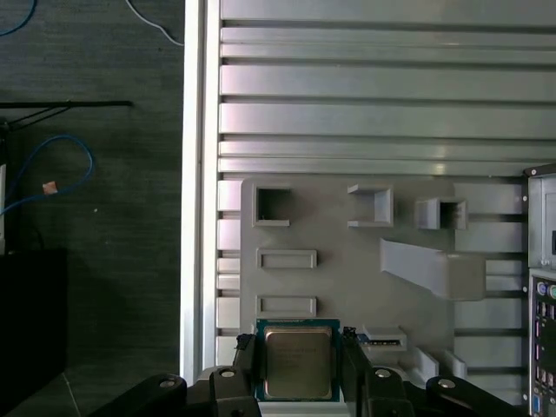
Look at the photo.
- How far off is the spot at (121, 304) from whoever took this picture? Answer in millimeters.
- 1180 millimeters
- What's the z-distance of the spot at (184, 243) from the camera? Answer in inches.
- 13.8 inches
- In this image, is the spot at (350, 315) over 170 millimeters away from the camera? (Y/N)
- Y
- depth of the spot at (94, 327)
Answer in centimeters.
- 117.7 centimeters
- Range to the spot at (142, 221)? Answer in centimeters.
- 119.2 centimeters
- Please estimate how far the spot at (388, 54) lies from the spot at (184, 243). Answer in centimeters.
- 28.9 centimeters
